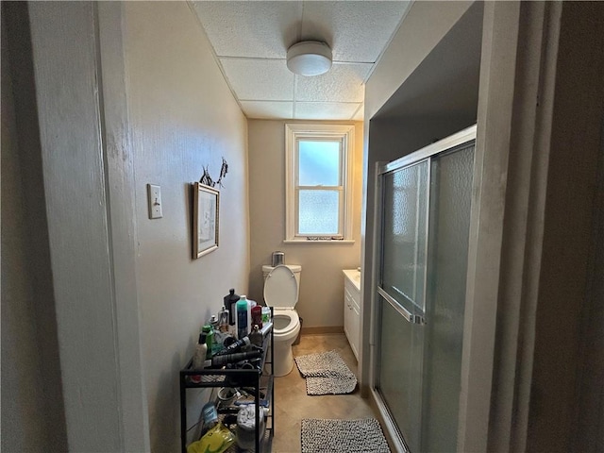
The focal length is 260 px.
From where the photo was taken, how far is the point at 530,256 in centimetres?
35

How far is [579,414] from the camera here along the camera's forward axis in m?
0.36

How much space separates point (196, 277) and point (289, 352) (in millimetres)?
1258

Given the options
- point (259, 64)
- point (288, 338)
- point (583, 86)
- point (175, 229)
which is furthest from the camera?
point (288, 338)

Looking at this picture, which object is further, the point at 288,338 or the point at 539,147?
the point at 288,338

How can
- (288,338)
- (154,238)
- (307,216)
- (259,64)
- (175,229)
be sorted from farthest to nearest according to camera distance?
(307,216) > (288,338) > (259,64) > (175,229) > (154,238)

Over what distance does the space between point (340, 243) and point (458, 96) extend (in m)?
1.68

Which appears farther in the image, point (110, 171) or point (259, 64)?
point (259, 64)

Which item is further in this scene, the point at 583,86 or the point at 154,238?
the point at 154,238

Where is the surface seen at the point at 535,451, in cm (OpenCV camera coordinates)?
(34, 33, 37)

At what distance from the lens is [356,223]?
279 centimetres

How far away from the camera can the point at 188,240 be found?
1.17 metres

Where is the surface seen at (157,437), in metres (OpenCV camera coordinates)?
(-0.50, 0.73, 0.89)

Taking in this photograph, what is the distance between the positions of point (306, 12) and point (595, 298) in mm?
1455

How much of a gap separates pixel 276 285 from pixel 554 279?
2.30m

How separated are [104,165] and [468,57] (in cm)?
128

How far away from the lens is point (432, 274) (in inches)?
46.2

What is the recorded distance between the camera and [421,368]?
1273 millimetres

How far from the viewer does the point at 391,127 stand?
1.77 m

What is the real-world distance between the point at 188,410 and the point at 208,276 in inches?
24.3

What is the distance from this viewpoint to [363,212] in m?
1.89

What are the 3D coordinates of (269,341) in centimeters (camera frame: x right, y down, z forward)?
(-22, 77, 173)

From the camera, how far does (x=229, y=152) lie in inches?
76.7
